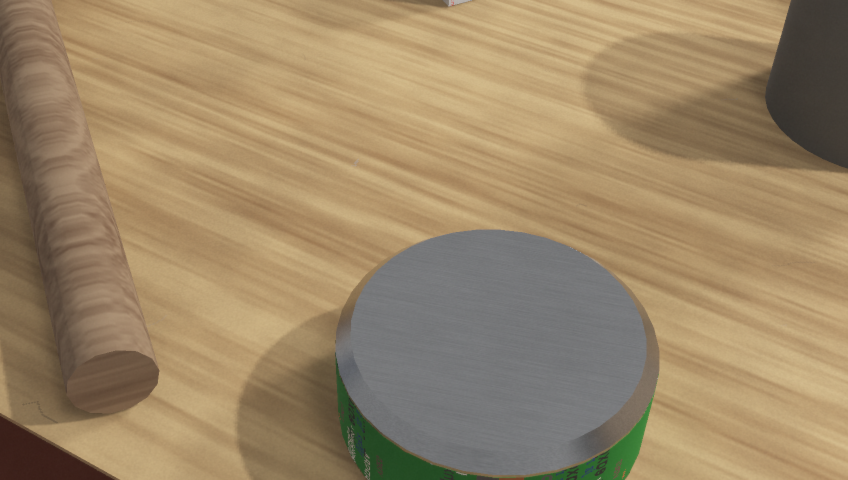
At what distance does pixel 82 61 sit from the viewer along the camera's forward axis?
1.419 feet

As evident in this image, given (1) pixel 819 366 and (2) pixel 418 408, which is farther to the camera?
(1) pixel 819 366

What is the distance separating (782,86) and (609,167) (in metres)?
0.07

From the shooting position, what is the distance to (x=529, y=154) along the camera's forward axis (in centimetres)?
39.6

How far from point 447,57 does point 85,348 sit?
0.20 m

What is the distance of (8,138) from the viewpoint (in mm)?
396

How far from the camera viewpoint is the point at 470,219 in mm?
370

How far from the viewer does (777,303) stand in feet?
1.13

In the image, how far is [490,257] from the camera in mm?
306

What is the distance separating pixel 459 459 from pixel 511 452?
1.2 cm

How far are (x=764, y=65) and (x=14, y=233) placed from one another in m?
0.29

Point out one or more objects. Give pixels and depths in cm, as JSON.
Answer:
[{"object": "can", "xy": [494, 363], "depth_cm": 27.8}]

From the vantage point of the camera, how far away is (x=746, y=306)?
0.34 meters

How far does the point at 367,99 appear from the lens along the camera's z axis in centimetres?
41.8

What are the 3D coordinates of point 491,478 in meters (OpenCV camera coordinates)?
(0.016, 0.056, 0.259)

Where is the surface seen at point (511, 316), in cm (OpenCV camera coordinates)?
(2.3, 2.0, 29.0)

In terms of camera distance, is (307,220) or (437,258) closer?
(437,258)

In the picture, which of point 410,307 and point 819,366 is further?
point 819,366
